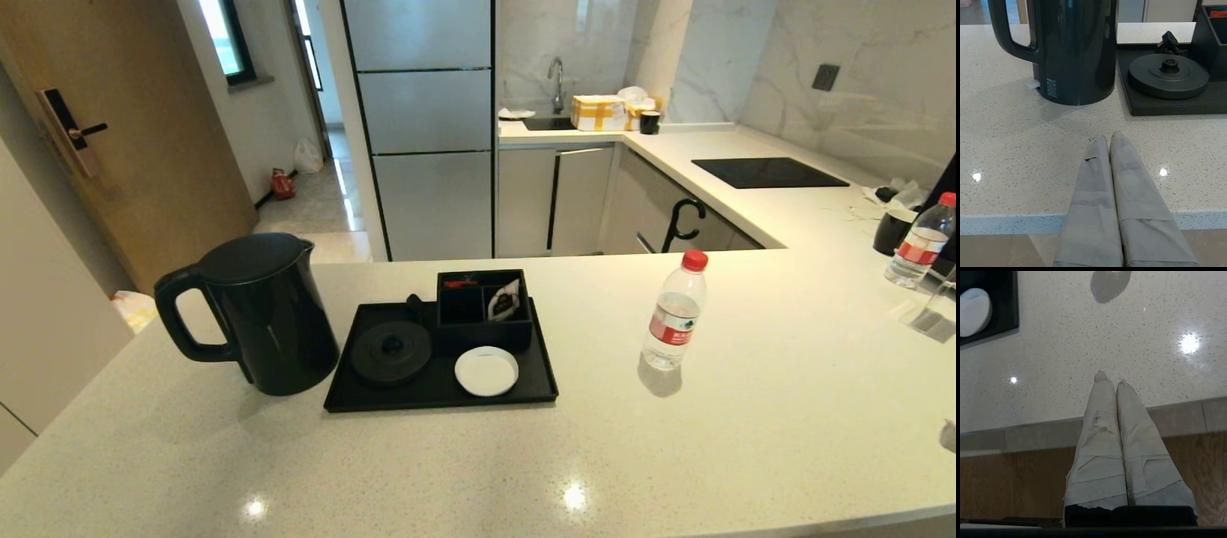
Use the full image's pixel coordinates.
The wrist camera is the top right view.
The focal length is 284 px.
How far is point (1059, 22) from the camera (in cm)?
38.4
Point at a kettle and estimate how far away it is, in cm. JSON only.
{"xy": [1073, 47], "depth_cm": 40.5}
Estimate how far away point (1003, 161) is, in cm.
37.2
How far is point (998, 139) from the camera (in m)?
0.403
